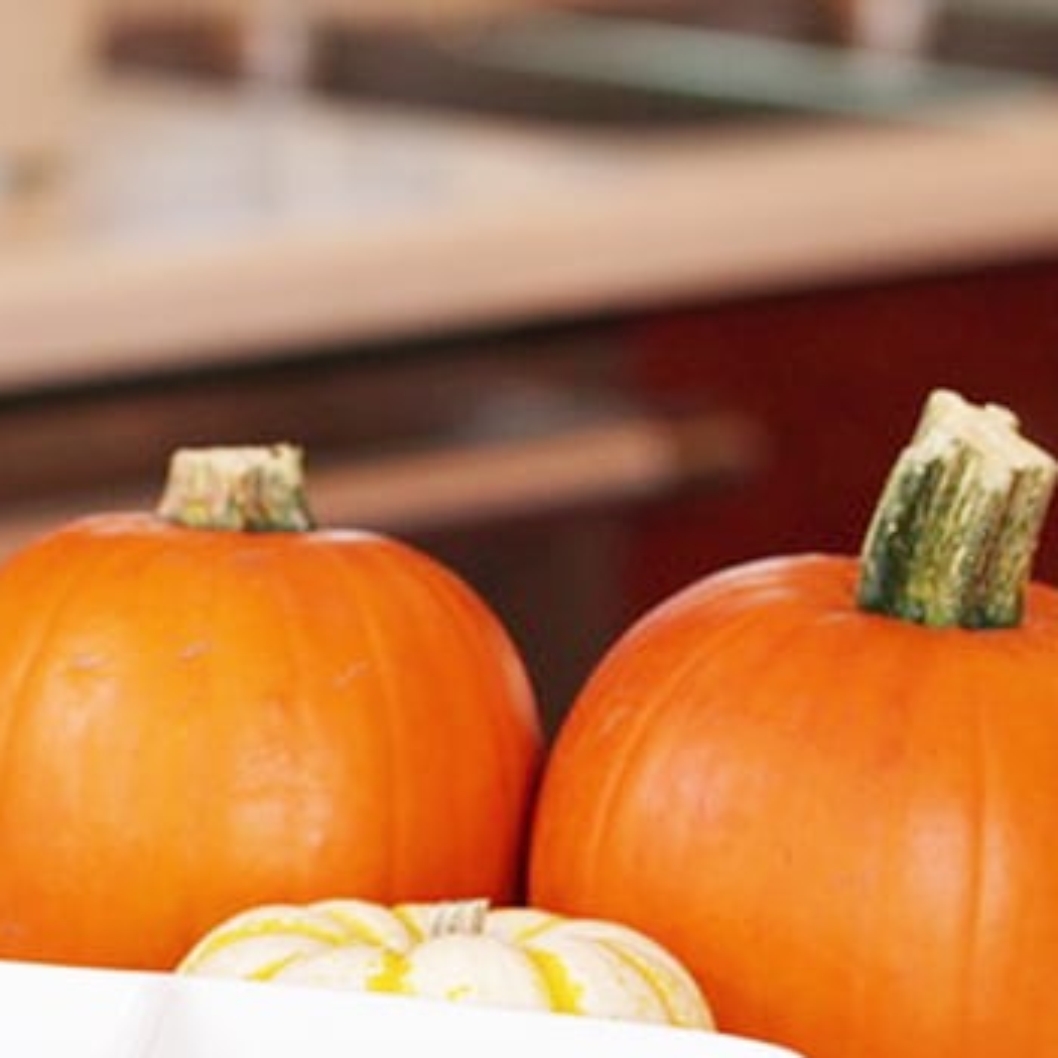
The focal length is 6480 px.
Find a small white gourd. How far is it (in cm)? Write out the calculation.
Position in the image: (454, 959)
Opposite edges: (207, 935), (702, 996)
Size in the image = √((702 - 207)² + (996 - 935)²) = 499 px
Actual size ≈ 9.4 cm
Distance = focal length · actual size / size in the image = 6480 · 9.4 / 499 = 122.1 cm
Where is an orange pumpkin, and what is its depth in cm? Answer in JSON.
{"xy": [207, 726], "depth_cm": 127.7}
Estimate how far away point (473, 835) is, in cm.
129.4
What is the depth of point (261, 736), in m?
1.276
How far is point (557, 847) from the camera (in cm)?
127.8
